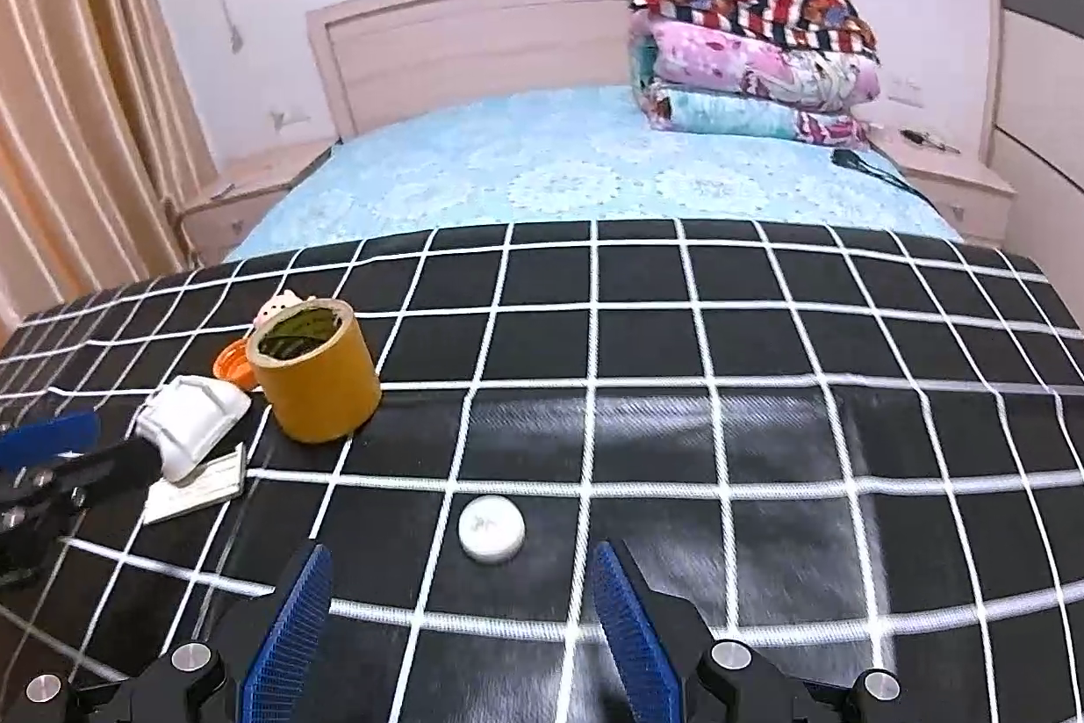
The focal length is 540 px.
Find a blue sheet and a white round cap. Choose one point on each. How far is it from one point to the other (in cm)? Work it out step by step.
Blue sheet: at (587, 174), depth ≈ 89.6 cm
White round cap: at (492, 527), depth ≈ 15.1 cm
Offset across the image ≈ 53.2 cm
Depth offset = 89.6 − 15.1 = 74.5 cm
Total distance = √(offset across the image² + depth offset²) = √(53.2² + 74.5²) = 91.5 cm
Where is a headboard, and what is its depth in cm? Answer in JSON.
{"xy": [455, 33], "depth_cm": 127.2}
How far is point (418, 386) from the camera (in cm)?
20.4
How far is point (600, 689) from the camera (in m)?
0.121
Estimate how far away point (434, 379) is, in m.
0.204
